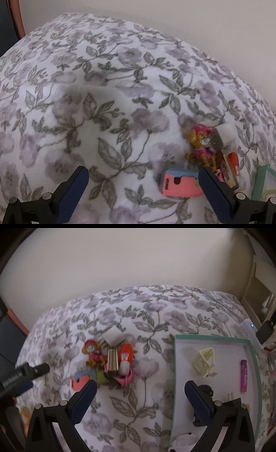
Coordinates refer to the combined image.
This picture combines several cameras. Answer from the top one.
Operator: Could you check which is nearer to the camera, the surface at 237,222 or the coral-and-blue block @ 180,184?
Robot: surface at 237,222
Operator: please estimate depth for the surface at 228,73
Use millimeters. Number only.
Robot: 352
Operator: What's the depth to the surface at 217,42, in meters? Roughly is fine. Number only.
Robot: 0.35
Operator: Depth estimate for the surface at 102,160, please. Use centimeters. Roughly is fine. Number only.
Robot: 19
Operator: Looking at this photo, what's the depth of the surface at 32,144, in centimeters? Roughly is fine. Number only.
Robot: 18
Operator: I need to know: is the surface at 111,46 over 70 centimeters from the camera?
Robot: no
